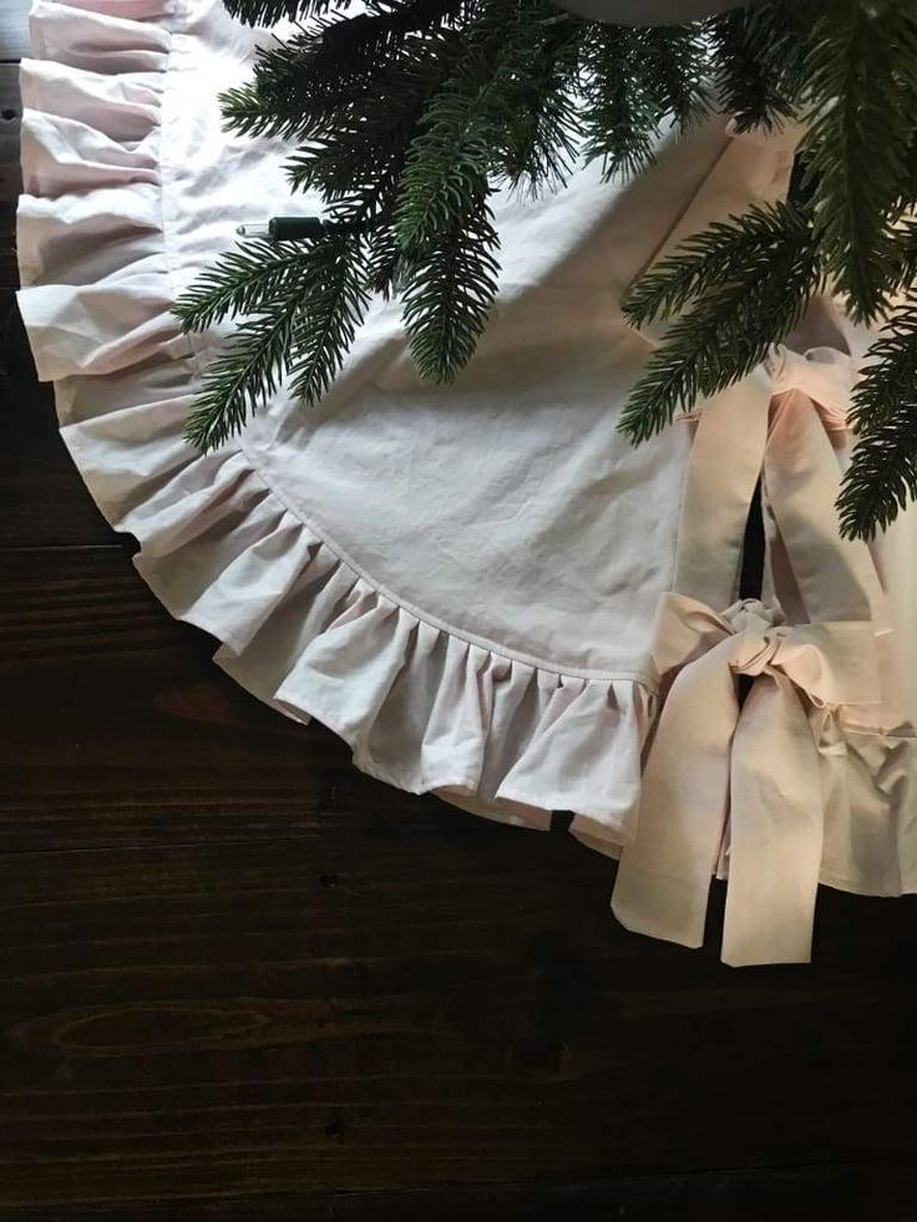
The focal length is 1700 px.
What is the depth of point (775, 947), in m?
1.277
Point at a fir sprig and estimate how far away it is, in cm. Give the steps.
Position in the image: (719, 312)
Edges: (622, 431), (799, 214)
Apparent span = sqrt((799 - 622)^2 + (431 - 214)^2) = 280 px
Physical span: about 16.5 cm
Depth = focal length * physical span / apparent span = 1700 * 16.5 / 280 = 100.2 cm
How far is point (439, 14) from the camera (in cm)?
103.8
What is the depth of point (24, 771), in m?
1.305
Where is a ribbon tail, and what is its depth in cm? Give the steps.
Position in the image: (682, 807)
Edges: (654, 937), (722, 643)
Apparent span = sqrt((722 - 654)^2 + (937 - 643)^2) = 302 px
Physical span: about 22.7 cm
Depth = focal length * physical span / apparent span = 1700 * 22.7 / 302 = 127.8 cm
